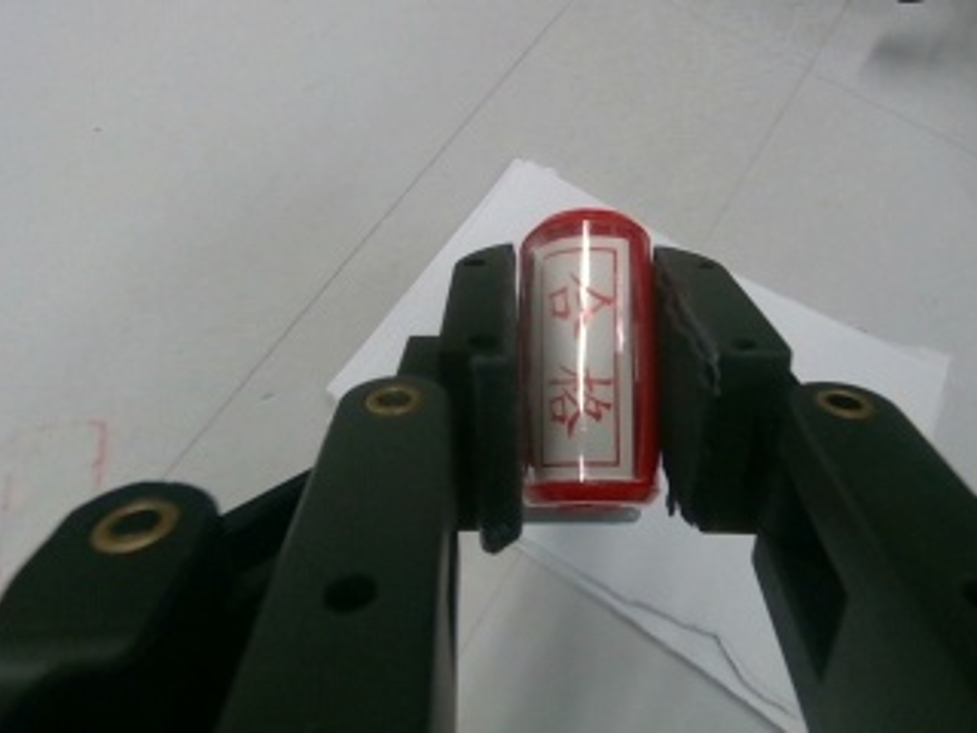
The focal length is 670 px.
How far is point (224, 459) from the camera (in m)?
0.18
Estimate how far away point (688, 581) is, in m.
0.17
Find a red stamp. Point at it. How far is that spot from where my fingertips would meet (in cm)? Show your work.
Where the fingertips would meet: at (566, 338), depth ≈ 10.8 cm
Red stamp: at (587, 358), depth ≈ 10.4 cm
Forward = object depth − fingertip depth = 10.4 − 10.8 = -0.4 cm
Right of the fingertips ≈ 0.3 cm
Down from the fingertips ≈ 0.3 cm
Distance = √(forward² + right² + down²) = √((-0.4)² + 0.3² + 0.3²) = 0.6 cm
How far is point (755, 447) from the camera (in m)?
0.09
